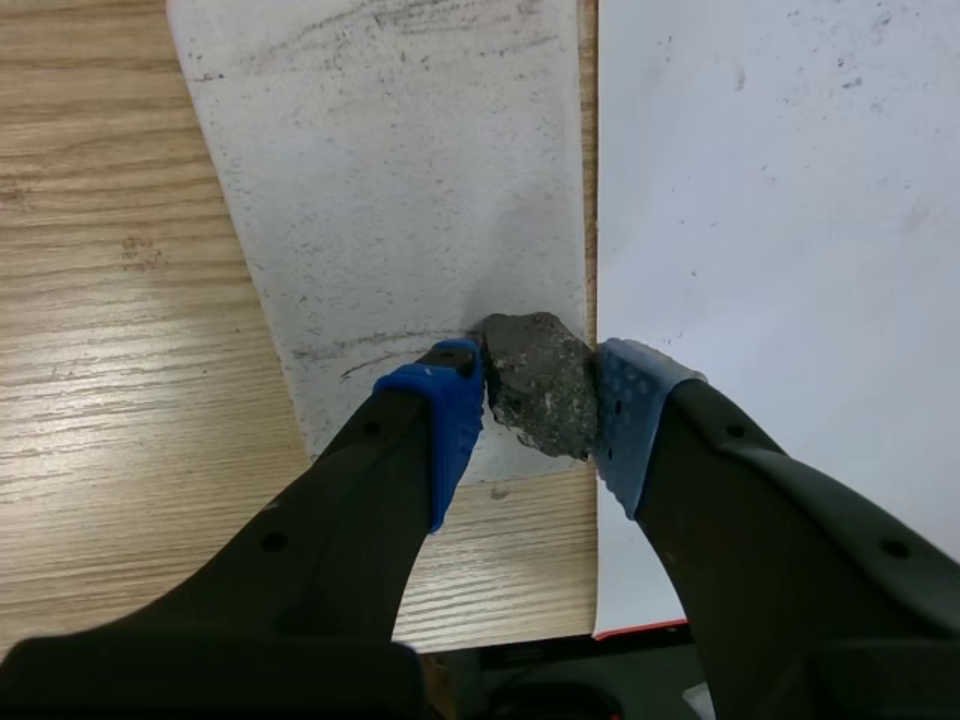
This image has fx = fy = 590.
### the dark grey mineral how wide
Measure in inches.
approx. 0.9 inches

### How far does the white paper sheet at pixel <395, 138> lie from the point of view of this shot (inches)?
approx. 3.6 inches

### what depth is the dark grey mineral at
Measure in inches.
approx. 4.7 inches

### Between the dark grey mineral at pixel <542, 381> and the white paper sheet at pixel <395, 138>, what's the distance (inches)?
approx. 2.1 inches

